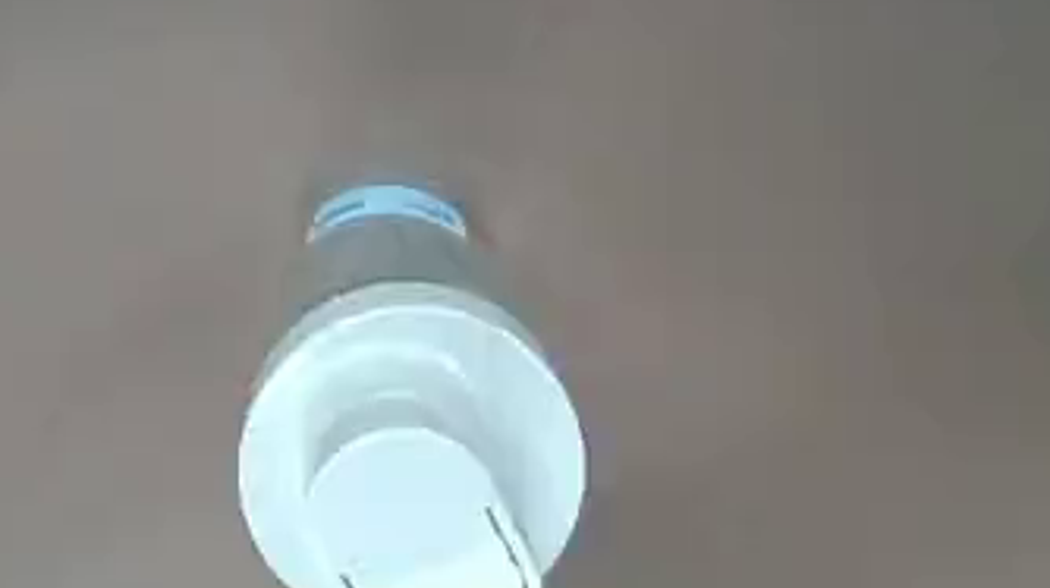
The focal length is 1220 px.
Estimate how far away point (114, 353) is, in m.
0.43
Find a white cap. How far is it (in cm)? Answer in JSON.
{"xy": [410, 448], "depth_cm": 17.1}
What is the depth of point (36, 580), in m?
0.45
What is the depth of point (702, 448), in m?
0.44
